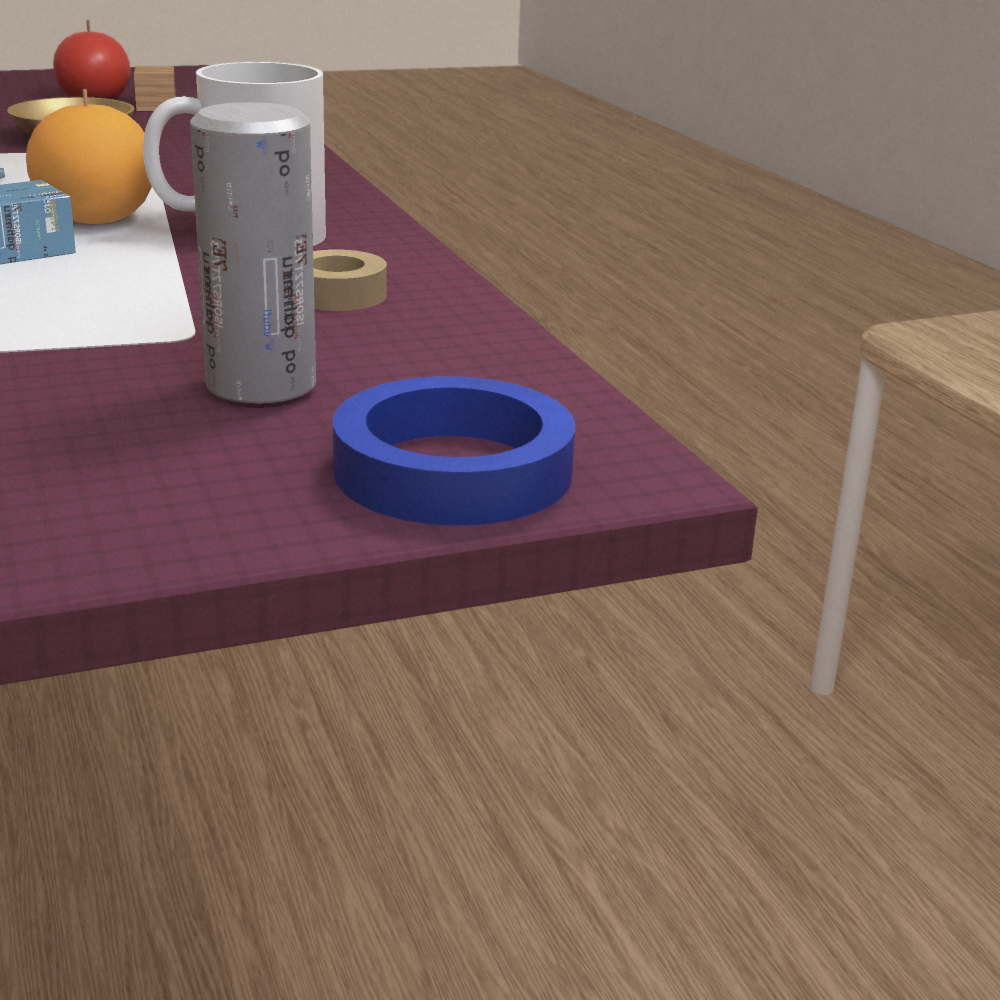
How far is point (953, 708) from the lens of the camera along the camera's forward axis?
171.7 centimetres

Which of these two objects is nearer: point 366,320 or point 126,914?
point 366,320

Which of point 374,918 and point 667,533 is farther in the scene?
point 374,918

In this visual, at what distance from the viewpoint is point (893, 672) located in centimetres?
178.5

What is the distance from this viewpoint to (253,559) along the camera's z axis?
1.786ft

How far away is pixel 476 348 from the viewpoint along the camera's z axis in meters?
0.762

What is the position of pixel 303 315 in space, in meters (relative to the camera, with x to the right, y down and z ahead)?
(-0.092, -0.086, 0.667)

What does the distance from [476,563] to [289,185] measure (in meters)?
0.199

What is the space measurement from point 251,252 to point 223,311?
0.033 meters

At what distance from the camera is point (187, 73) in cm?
146.2

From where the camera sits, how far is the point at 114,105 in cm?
119.9

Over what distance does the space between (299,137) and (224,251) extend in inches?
2.40

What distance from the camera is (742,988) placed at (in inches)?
51.10

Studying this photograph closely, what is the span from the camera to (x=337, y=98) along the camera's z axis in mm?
5005

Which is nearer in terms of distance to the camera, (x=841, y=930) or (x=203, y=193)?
(x=203, y=193)

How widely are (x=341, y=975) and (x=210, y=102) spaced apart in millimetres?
797

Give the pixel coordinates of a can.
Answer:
(255,251)

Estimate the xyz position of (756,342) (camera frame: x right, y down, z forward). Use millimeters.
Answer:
(517, -317, 2870)
